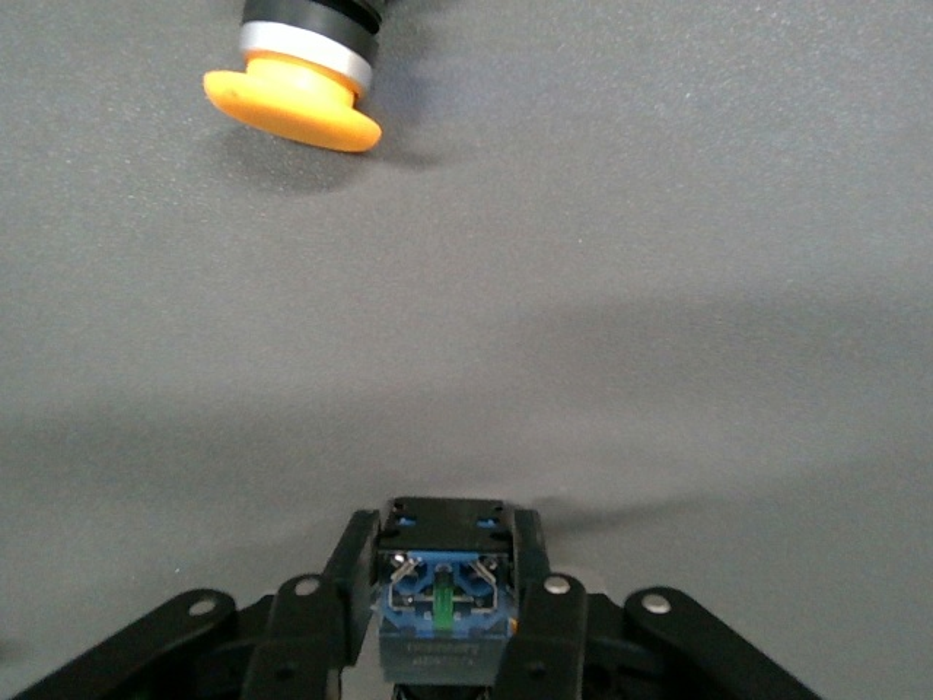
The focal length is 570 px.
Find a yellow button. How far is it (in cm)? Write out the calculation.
Position in the image: (286, 95)
Edge pixels: (212, 71), (379, 127)
Size in pixels = √((379 - 212)² + (127 - 71)²) = 176 px
Physical size ≈ 3.6 cm
Depth = focal length · physical size / size in pixels = 570 · 3.6 / 176 = 11.7 cm
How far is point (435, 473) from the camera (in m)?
0.16
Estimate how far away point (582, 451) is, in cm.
16.3
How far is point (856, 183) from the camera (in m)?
0.15
